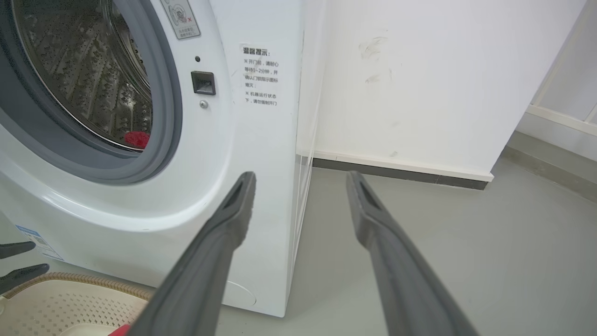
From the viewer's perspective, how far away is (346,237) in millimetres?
679

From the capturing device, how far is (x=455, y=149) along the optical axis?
0.819 meters

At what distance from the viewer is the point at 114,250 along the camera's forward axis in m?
0.430

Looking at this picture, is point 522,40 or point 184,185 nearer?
point 184,185

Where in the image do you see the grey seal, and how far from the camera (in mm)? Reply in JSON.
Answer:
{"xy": [173, 122], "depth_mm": 266}

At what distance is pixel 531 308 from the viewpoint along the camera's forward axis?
20.42 inches

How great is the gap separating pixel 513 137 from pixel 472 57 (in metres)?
0.806

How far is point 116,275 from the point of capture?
1.636 ft

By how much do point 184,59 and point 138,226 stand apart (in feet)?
0.974

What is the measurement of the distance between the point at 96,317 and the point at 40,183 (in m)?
0.282

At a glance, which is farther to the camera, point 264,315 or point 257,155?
point 264,315

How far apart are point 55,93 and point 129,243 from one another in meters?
0.299

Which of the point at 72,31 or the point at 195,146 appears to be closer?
the point at 195,146

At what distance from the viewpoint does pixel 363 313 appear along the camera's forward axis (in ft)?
1.663

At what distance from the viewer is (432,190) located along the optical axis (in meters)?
0.878

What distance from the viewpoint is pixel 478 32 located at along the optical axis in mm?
626

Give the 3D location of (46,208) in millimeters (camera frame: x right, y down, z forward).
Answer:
(-449, 77, 390)

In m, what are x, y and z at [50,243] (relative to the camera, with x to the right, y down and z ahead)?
(-0.541, 0.172, 0.475)
